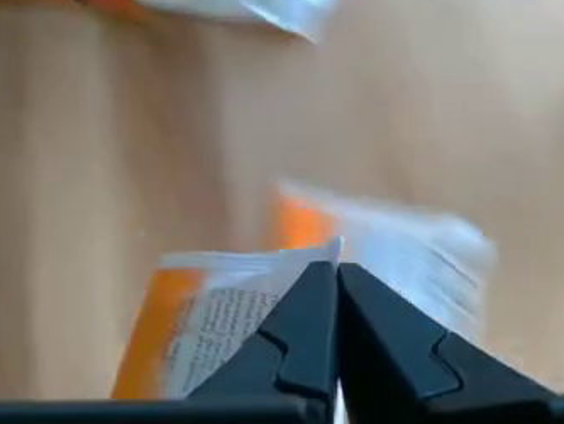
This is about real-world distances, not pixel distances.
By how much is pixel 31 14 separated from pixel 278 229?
0.128 m

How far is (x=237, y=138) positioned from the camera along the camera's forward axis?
0.213 m

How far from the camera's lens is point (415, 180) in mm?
222

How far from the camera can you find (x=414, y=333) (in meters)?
0.074

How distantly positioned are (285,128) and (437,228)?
7.2cm

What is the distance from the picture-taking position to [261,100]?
0.219m

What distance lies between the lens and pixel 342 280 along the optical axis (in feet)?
0.311

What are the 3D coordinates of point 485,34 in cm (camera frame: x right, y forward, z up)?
(9.5, 25.0, 8.3)

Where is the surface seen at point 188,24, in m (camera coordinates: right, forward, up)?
(-0.038, 0.222, 0.077)

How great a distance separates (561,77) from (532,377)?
0.453ft

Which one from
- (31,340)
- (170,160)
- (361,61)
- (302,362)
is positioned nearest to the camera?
(302,362)

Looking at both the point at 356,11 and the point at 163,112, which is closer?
the point at 163,112

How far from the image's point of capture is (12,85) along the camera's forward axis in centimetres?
20.2

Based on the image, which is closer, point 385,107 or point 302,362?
point 302,362

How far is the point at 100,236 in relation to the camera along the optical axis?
193mm

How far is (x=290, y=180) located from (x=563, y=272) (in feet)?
0.390

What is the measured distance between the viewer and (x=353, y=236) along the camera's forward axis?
207mm

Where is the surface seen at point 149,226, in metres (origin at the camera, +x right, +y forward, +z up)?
(-0.047, 0.197, -0.005)

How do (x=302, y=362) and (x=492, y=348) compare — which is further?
(x=492, y=348)

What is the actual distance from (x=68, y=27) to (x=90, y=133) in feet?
0.150

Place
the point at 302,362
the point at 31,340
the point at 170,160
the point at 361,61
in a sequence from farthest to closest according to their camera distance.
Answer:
1. the point at 361,61
2. the point at 170,160
3. the point at 31,340
4. the point at 302,362

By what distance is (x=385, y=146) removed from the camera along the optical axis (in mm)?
224
